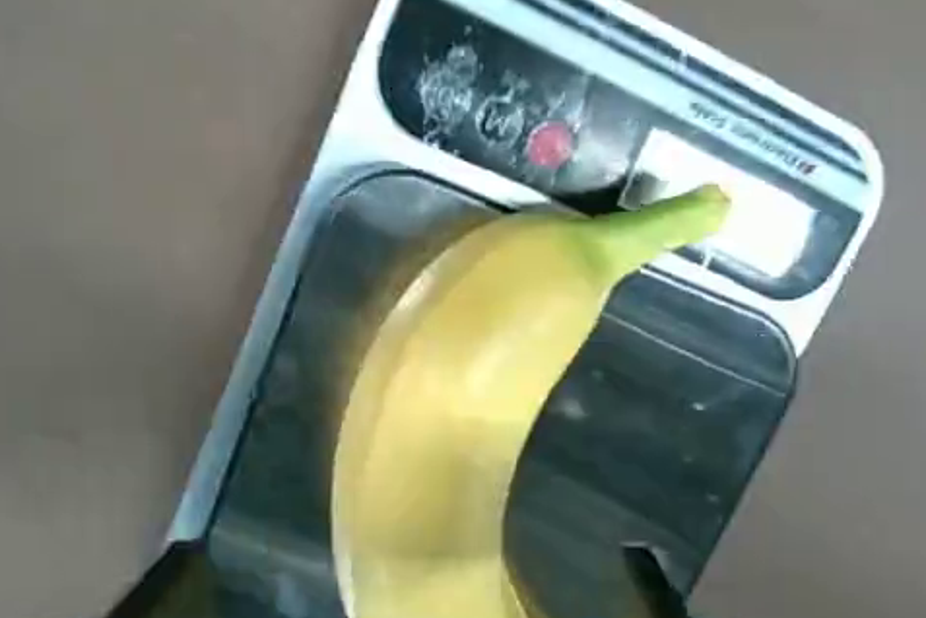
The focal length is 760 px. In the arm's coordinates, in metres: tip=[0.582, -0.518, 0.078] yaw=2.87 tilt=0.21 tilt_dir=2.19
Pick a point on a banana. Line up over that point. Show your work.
Banana: at (457, 482)
Going straight down, the gripper lands at: (412, 528)
Gap right in the image ~ 0.010 m
Gap up in the image ~ 0.010 m
Image right, in the arm's axes = (cos(yaw), sin(yaw)) = (cos(2.87), sin(2.87)) = (-0.963, 0.268)
Image up, in the arm's axes = (-sin(yaw), cos(yaw)) = (-0.268, -0.963)
Move = gap right * image right + gap up * image up = 0.010 * (-0.963, 0.268) + 0.010 * (-0.268, -0.963) = (-0.012, -0.007) m
Target = tip + move = (0.582, -0.518) + (-0.012, -0.007) = (0.570, -0.525) m
Distance to move = sqrt((-0.012)**2 + (-0.007)**2) = 0.014 m
Lined up before the move (within 0.02 m)? 0.014 < 0.02, so yes
